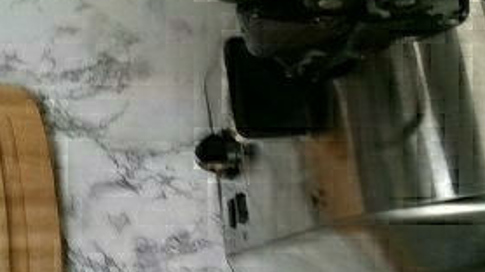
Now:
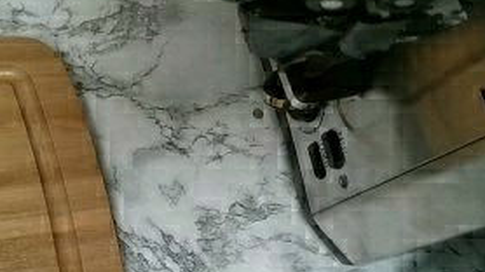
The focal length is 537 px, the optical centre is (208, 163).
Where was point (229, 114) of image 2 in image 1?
[178, 160]
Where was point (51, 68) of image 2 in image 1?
[27, 112]
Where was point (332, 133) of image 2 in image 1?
[241, 195]
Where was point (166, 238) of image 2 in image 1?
[107, 260]
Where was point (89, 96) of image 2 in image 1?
[60, 135]
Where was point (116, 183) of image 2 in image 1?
[71, 211]
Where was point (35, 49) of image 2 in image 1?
[17, 95]
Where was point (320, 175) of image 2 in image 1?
[232, 225]
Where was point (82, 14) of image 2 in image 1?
[65, 65]
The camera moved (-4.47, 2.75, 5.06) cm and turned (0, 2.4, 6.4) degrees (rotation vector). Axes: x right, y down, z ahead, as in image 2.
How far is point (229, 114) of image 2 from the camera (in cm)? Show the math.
Same point in image 1: (178, 160)
Lens distortion: small
With the camera's turn undone = (178, 160) rotated by (0, -2.4, -6.4) degrees = (155, 165)
Shift in x = 155 - 229 = -74 px
Pixels from centre = 155 - 208 = -53 px
Depth = (focal length * move right - pixels from centre * move ahead) / shift = (537 * (-4.47) - (-53) * 5.06) / (-74) = (-2400.39 - (-268.18)) / (-74) = -2132.21 / (-74) = 28.8 cm
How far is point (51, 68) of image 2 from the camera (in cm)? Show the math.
Same point in image 1: (27, 112)
Lens distortion: small
With the camera's turn undone = (27, 112) rotated by (0, -2.4, -6.4) degrees = (-3, 133)
Shift in y = 133 - 68 = 65 px
Pixels from centre = 133 - 163 = -30 px
Depth = (focal length * move down - pixels from centre * move ahead) / shift = (537 * 2.75 - (-30) * 5.06) / 65 = (1476.75 - (-151.8)) / 65 = 1628.55 / 65 = 25.1 cm
